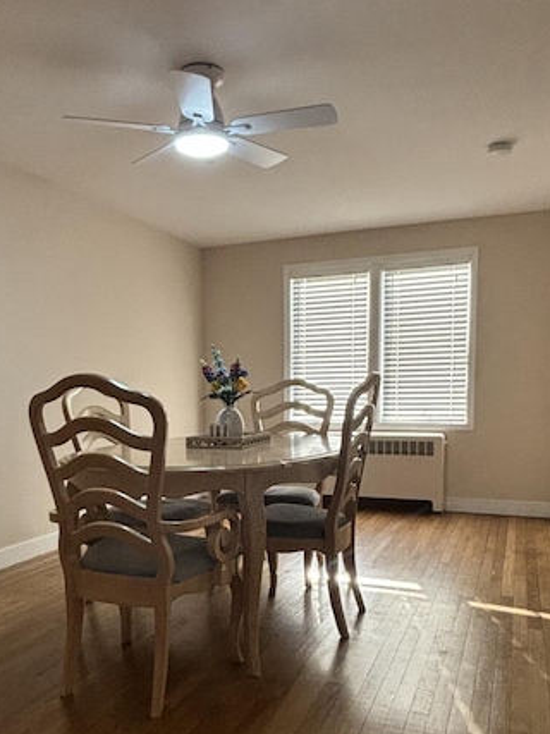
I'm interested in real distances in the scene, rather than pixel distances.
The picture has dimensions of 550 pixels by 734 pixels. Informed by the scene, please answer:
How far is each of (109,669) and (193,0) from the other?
238 cm

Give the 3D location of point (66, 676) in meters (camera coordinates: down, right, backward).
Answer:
(1.07, -0.72, -2.12)

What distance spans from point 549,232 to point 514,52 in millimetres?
2835

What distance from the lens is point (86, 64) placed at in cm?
278

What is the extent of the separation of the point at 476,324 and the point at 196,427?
2557 millimetres

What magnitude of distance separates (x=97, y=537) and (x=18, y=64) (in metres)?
1.90

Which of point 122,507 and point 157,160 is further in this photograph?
point 157,160

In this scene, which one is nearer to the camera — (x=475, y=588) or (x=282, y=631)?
(x=282, y=631)

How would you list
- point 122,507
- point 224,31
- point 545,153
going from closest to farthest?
point 122,507 → point 224,31 → point 545,153

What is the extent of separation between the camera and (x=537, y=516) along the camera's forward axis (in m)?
5.32

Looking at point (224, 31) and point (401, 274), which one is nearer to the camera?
point (224, 31)

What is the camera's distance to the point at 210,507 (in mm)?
3084

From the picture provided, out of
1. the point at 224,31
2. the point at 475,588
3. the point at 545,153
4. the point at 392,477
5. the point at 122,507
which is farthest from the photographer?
the point at 392,477

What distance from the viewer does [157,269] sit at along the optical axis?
5570 millimetres

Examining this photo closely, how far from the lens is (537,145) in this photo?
3.96 metres

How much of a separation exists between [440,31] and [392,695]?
7.86 feet

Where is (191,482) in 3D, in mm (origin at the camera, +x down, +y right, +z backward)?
(419, -300, -2318)

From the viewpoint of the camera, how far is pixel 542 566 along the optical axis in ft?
12.6

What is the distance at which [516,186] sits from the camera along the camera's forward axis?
4.78 meters

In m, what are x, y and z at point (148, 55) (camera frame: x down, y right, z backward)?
(-1.18, -0.50, -2.73)

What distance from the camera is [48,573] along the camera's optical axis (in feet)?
11.9

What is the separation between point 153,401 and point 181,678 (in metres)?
1.10

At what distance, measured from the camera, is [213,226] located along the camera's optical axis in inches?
221
